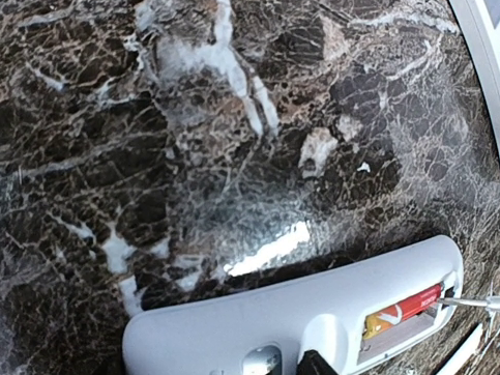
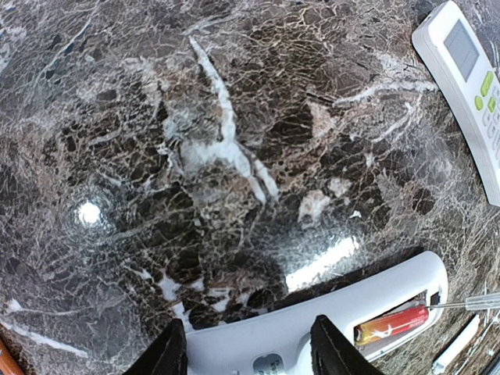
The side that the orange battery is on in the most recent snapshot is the right.
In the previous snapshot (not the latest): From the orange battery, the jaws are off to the left as seen in the photo.
